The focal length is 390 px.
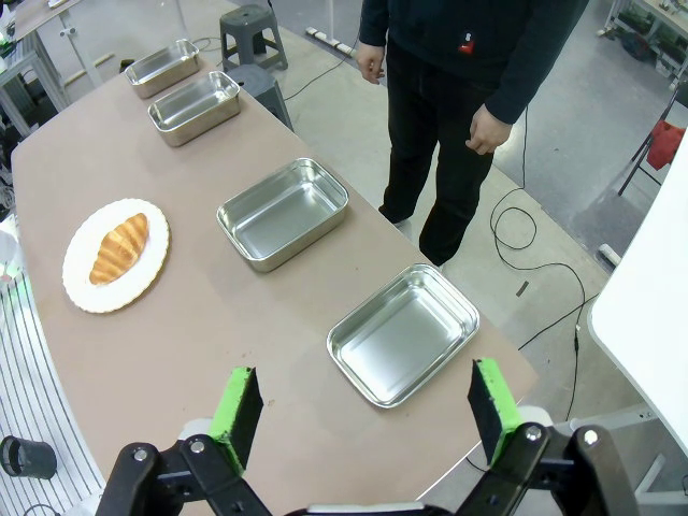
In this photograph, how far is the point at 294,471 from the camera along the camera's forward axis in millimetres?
451

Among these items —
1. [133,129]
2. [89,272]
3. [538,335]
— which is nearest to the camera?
[89,272]

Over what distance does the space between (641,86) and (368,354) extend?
344.9 centimetres

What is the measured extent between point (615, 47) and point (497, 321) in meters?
3.215

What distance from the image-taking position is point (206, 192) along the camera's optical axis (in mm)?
662

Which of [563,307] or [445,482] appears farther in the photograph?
[563,307]

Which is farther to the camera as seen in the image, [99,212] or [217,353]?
[99,212]

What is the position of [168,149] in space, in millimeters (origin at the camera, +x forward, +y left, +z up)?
(719, 363, 238)

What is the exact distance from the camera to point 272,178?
61.2cm

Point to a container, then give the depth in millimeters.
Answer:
[404, 334], 535 millimeters

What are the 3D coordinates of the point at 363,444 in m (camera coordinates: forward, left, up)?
(0.468, -0.025, -0.232)

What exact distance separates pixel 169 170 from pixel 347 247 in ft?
1.287

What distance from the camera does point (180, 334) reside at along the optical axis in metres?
0.538

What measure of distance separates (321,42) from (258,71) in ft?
3.771

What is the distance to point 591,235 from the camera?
1.654m

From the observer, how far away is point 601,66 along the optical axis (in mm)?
2408

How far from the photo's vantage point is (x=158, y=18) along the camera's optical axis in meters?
2.669

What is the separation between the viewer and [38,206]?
66.8 centimetres
